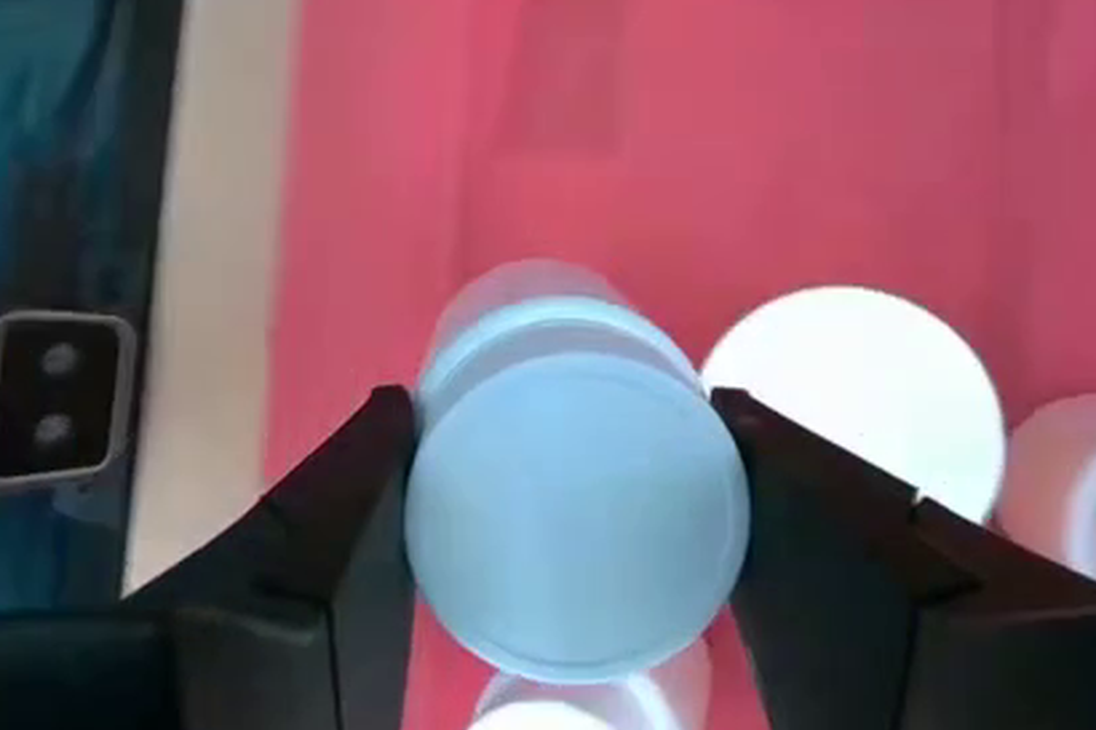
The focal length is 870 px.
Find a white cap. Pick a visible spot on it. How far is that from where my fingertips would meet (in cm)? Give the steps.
Where the fingertips would meet: at (578, 422), depth ≈ 10.9 cm
White cap: at (838, 354), depth ≈ 12.9 cm
Ahead = object depth - fingertip depth = 12.9 - 10.9 = 2.0 cm
Right of the fingertips ≈ 4.1 cm
Down from the fingertips ≈ -0.7 cm
Distance = sqrt(ahead^2 + right^2 + down^2) = sqrt(2.0^2 + 4.1^2 + (-0.7)^2) = 4.6 cm
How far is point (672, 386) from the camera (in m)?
0.087
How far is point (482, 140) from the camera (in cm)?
22.5
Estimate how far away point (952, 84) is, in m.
0.191
